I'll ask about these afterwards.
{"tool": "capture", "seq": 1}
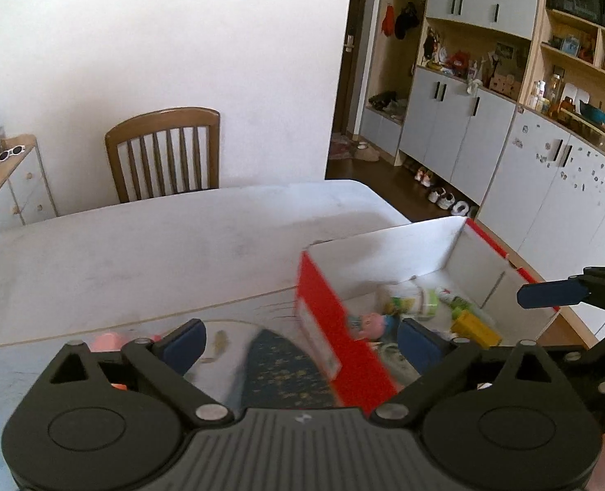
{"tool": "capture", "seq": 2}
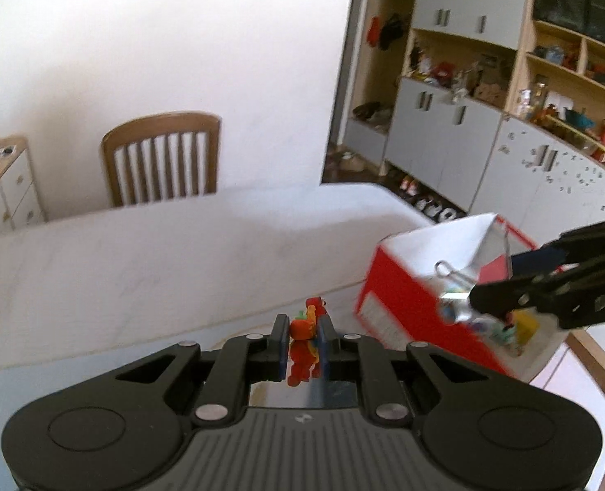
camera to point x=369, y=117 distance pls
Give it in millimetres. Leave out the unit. 2788
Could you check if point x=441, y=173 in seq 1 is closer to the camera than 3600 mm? yes
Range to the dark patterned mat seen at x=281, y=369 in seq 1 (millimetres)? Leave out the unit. 325
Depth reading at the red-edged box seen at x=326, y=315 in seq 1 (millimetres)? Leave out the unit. 296
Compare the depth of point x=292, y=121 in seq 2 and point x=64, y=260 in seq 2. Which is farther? point x=292, y=121 in seq 2
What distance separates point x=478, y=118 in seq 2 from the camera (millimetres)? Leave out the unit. 1715
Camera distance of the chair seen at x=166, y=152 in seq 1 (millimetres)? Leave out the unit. 1080
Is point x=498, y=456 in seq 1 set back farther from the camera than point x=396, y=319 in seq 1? no
